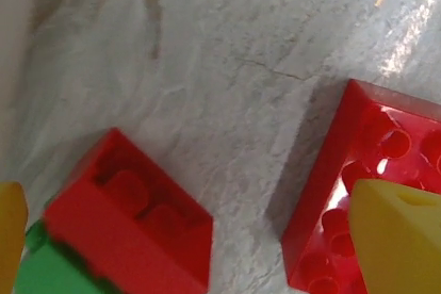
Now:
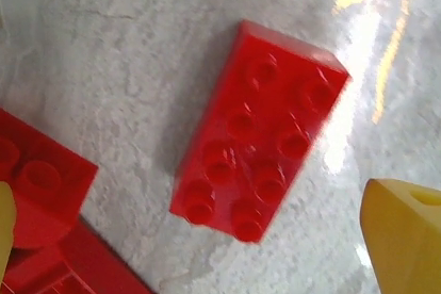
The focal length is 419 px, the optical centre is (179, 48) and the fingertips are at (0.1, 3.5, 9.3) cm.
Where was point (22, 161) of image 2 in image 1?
[151, 202]
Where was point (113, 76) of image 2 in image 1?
[259, 131]
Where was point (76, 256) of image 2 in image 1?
out of view
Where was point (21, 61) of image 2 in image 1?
[166, 96]
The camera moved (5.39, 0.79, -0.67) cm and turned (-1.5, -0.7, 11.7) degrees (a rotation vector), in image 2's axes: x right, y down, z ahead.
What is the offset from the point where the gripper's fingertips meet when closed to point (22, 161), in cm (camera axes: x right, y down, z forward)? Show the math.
In image 1: (151, 202)
Lens distortion: small
Without the rotation = (151, 202) rotated by (1.5, 0.7, -11.7) degrees = (187, 192)
Parallax in x = 187 - 22 = 165 px
Pixels from centre = 187 - 179 = 8 px
Depth = (focal length * move right - pixels from centre * move ahead) / parallax = (419 * 5.39 - 8 * (-0.67)) / 165 = (2258.41 - (-5.36)) / 165 = 2263.77 / 165 = 13.7 cm
Right of the camera = (x - centre x) * depth / focal length = (22 - 179) * 13.7 / 419 = -5.1 cm
Down from the camera = (y - centre y) * depth / focal length = (161 - 48) * 13.7 / 419 = 3.7 cm
Offset = (right, down, depth) - fingertips = (-5.1, 3.7, 13.7) - (0.1, 3.5, 9.3) = (-5.2, 0.2, 4.4) cm
Between the fingers? no
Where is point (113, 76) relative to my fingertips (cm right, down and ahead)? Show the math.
In image 1: (259, 131)
Lens distortion: small
Without the rotation = (259, 131) rotated by (1.5, 0.7, -11.7) degrees = (278, 102)
Parallax in x = 278 - 113 = 165 px
Pixels from centre = 278 - 179 = 99 px
Depth = (focal length * move right - pixels from centre * move ahead) / parallax = (419 * 5.39 - 99 * (-0.67)) / 165 = (2258.41 - (-66.33)) / 165 = 2324.74 / 165 = 14.1 cm
Right of the camera = (x - centre x) * depth / focal length = (113 - 179) * 14.1 / 419 = -2.2 cm
Down from the camera = (y - centre y) * depth / focal length = (76 - 48) * 14.1 / 419 = 0.9 cm
Offset = (right, down, depth) - fingertips = (-2.2, 0.9, 14.1) - (0.1, 3.5, 9.3) = (-2.3, -2.6, 4.8) cm
Between the fingers? no
